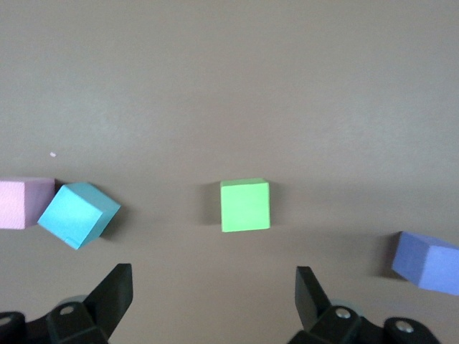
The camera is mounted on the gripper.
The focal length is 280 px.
3 cm wide hole, the blue block at pixel (x=80, y=211) pass or not
Answer yes or no. Answer: no
Report the depth value at the blue block at pixel (x=80, y=211). Answer: 34.7 cm
Depth to the green block at pixel (x=244, y=196), please. Answer: 34.9 cm
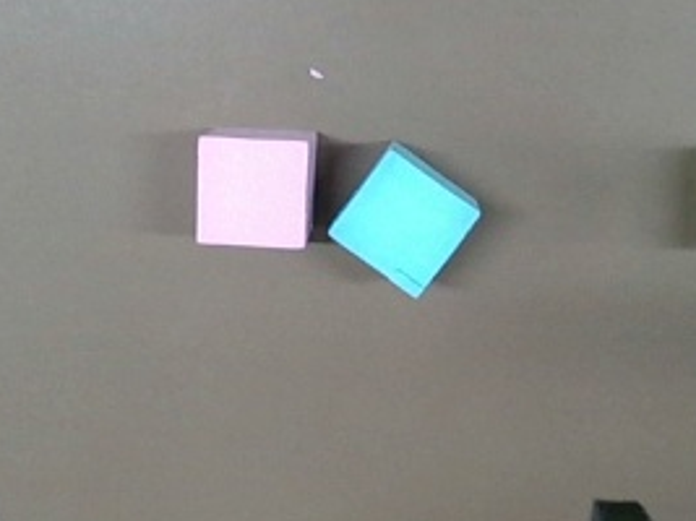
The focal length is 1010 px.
11 cm wide hole, the pink block at pixel (x=254, y=170) pass or not
Answer yes or no. Answer: yes
Report the depth value at the blue block at pixel (x=410, y=217). Answer: 55.3 cm
Depth to the pink block at pixel (x=254, y=170), please. Answer: 54.9 cm
